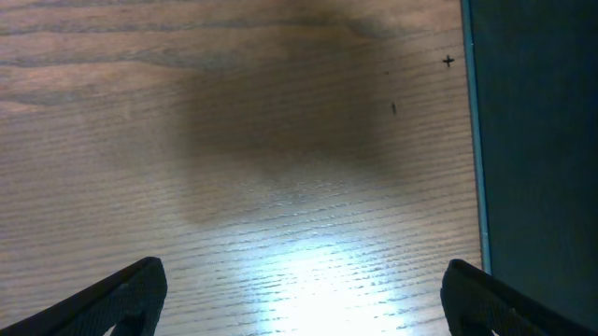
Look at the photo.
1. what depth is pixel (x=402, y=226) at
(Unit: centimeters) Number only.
16.5
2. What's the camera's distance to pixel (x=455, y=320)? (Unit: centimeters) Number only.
8.6
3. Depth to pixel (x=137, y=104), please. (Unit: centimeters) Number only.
15.7
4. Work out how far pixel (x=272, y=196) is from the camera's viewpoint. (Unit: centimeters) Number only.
16.2
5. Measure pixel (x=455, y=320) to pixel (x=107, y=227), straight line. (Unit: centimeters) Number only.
16.4
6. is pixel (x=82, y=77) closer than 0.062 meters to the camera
nope
